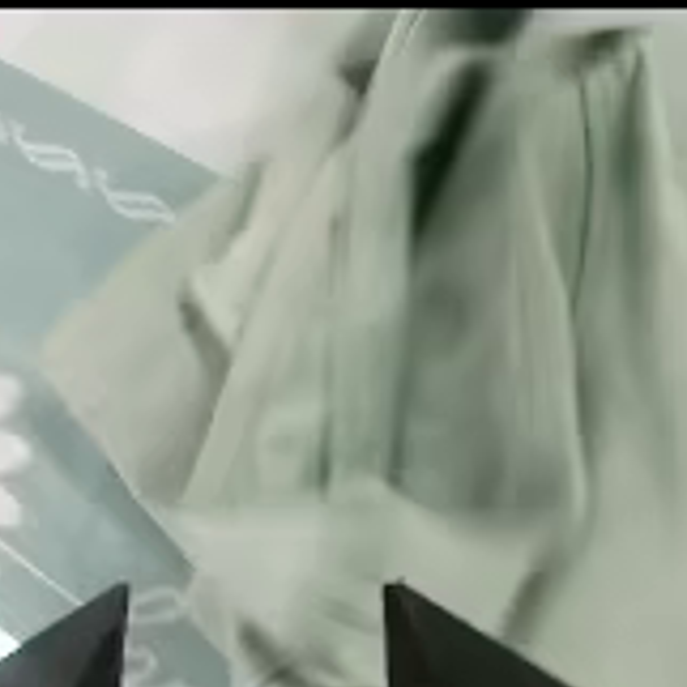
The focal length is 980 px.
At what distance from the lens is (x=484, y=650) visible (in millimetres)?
159

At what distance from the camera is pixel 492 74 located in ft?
0.867

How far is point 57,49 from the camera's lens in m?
0.318

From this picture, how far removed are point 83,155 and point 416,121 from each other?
0.110 m

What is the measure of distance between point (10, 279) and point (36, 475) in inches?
2.61

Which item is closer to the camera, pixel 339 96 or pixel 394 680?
pixel 394 680

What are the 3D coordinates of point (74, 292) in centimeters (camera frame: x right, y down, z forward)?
(-8.7, -1.7, 31.1)

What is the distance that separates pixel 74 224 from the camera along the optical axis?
1.024 feet

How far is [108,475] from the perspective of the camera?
30.4 centimetres

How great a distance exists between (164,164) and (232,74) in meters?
0.033

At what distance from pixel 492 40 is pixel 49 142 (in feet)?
0.475

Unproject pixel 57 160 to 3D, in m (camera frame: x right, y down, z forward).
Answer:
(-0.093, -0.060, 0.316)

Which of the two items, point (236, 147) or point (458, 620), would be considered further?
point (236, 147)

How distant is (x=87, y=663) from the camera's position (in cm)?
14.9

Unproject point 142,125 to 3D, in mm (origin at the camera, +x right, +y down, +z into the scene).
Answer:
(-62, -67, 304)

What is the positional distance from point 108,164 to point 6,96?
0.163 ft

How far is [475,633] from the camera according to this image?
16.7 cm

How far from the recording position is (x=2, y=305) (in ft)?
1.056

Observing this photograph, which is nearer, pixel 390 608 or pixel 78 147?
pixel 390 608

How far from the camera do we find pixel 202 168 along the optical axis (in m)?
0.295
